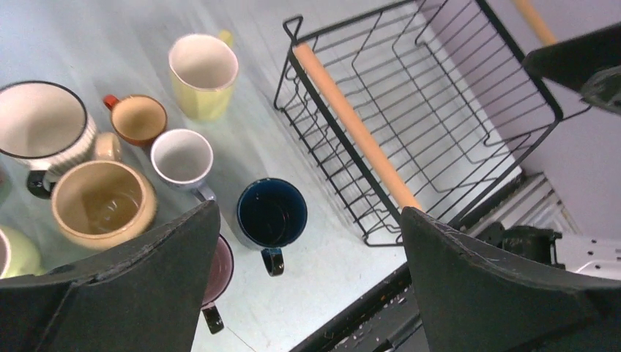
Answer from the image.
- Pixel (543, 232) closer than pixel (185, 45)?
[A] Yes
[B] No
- B
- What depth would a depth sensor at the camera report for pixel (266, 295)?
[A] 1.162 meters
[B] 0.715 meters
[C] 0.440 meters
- C
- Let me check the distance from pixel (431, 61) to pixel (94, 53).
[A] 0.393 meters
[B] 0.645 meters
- B
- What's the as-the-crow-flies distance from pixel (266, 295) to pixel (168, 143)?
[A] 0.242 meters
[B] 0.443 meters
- A
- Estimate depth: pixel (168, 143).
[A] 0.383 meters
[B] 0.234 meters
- A
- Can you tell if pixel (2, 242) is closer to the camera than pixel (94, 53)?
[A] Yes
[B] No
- A
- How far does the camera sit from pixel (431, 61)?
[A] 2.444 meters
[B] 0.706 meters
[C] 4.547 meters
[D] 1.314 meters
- B
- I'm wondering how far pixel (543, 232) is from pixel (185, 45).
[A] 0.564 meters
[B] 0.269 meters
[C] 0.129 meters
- A
